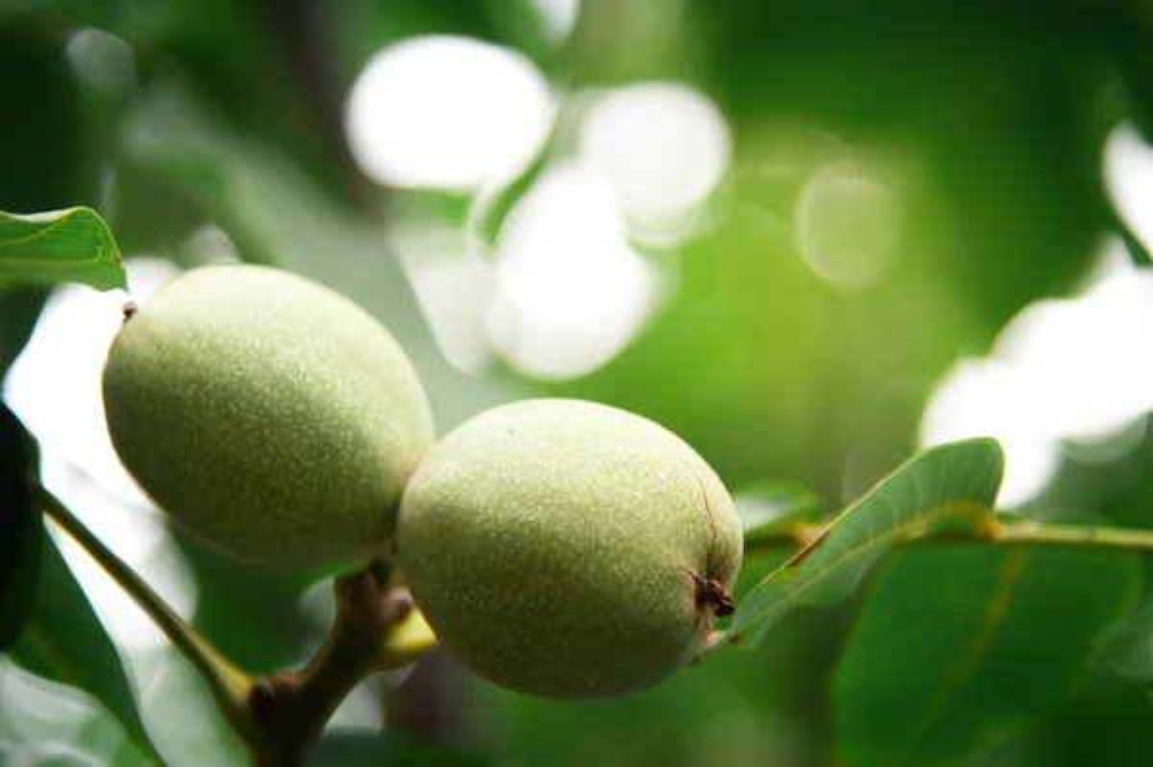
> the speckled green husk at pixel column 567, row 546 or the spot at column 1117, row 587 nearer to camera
The speckled green husk at pixel column 567, row 546.
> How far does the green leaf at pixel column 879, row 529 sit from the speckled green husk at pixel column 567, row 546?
1.9 in.
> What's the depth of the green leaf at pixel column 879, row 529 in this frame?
10.6 in.
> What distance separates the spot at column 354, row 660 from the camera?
11.2 in.
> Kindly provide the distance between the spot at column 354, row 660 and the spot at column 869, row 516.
3.2 in.
